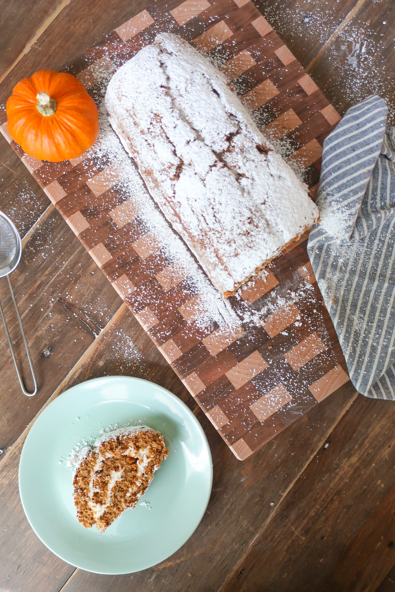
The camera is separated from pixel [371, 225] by 417mm.
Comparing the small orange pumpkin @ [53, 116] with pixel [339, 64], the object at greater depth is pixel [339, 64].
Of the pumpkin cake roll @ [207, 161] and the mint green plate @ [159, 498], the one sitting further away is the mint green plate.
